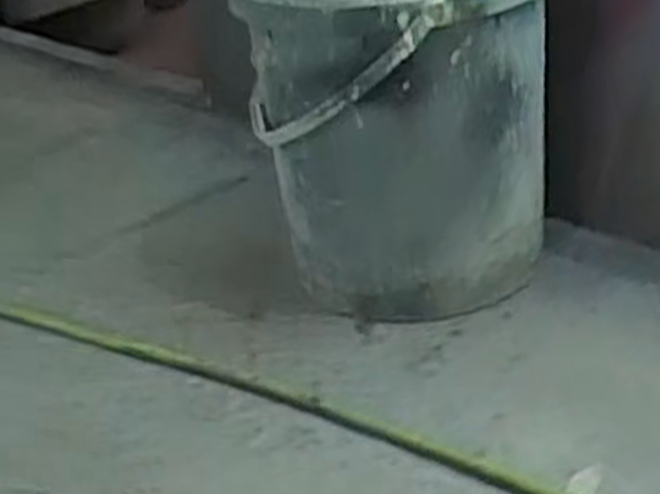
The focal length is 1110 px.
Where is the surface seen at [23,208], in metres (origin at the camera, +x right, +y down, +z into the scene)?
(-0.378, -0.048, 1.404)

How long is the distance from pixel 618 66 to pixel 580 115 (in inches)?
2.49

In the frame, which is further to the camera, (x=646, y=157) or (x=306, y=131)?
(x=646, y=157)

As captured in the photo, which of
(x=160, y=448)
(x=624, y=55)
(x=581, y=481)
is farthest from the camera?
(x=624, y=55)

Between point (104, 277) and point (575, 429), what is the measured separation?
593 millimetres

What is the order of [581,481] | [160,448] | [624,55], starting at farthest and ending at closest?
1. [624,55]
2. [160,448]
3. [581,481]

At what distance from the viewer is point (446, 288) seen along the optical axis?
3.521 ft

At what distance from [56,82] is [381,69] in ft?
2.99

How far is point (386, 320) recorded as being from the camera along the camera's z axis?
43.48 inches

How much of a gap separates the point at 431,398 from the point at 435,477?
0.10m

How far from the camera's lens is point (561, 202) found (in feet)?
3.90

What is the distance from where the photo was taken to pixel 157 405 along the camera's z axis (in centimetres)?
104.0

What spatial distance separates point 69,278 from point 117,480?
1.257 ft

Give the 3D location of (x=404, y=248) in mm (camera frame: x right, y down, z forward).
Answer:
(74, 1, 1104)

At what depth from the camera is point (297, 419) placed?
3.198ft

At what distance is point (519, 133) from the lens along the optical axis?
1.05m

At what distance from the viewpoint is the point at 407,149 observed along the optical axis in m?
1.01

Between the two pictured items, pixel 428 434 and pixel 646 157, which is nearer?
pixel 428 434

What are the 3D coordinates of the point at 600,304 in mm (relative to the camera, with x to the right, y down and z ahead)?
(269, 57, 1088)

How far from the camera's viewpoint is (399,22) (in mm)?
901

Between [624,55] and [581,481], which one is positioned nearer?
[581,481]

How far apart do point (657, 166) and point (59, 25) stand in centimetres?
120.9

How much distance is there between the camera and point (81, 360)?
1.11 m
